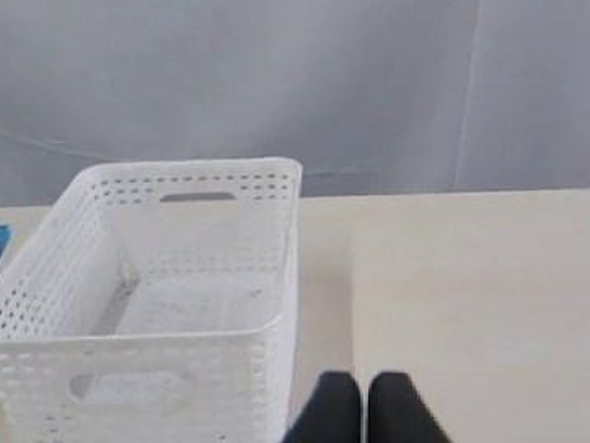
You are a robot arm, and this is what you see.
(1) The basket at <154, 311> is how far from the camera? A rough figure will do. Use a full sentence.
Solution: The range from the camera to the basket at <154, 311> is 549 millimeters.
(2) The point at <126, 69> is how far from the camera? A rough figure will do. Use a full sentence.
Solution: The range from the camera to the point at <126, 69> is 1031 millimeters.
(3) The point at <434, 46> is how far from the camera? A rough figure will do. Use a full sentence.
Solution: The range from the camera to the point at <434, 46> is 988 millimeters.
